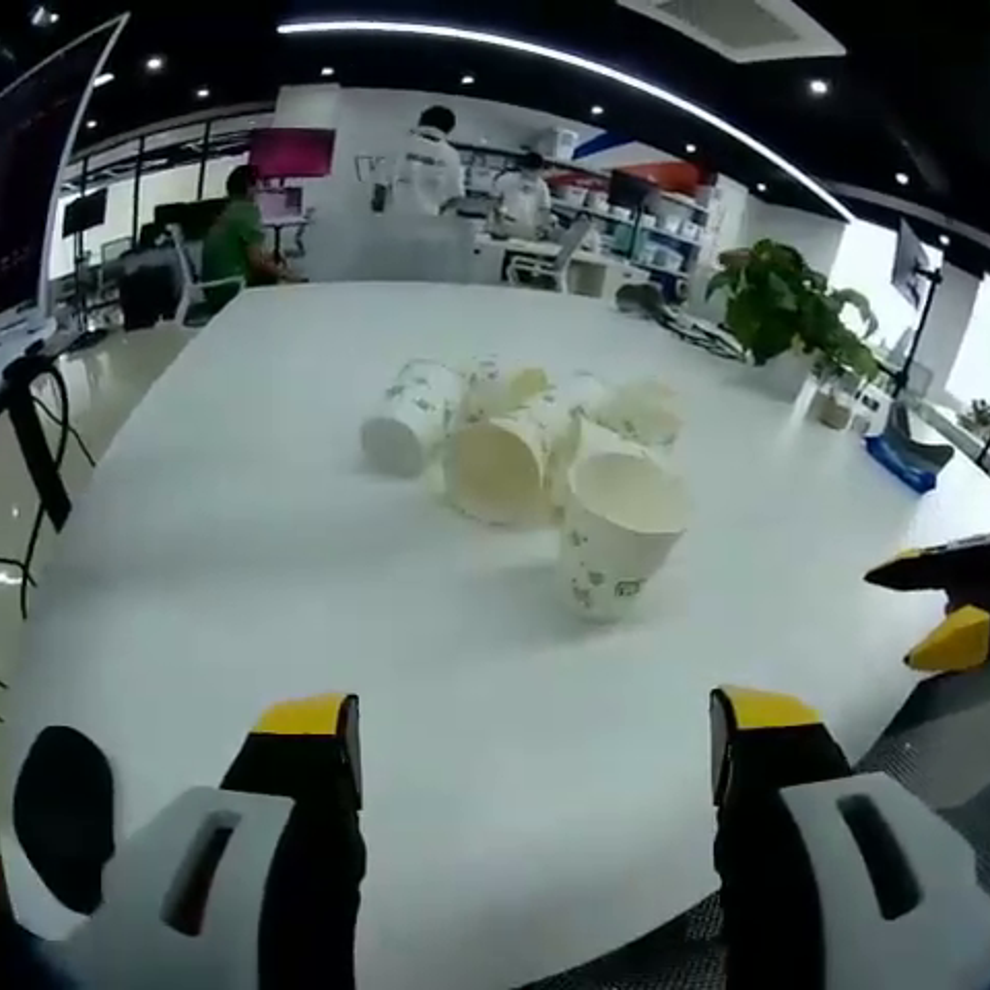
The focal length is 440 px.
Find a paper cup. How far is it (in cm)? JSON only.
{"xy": [619, 557], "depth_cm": 21.6}
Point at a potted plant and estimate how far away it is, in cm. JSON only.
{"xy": [784, 310], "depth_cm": 66.5}
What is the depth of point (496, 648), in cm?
23.1
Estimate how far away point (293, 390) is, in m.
0.427
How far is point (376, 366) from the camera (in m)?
0.511
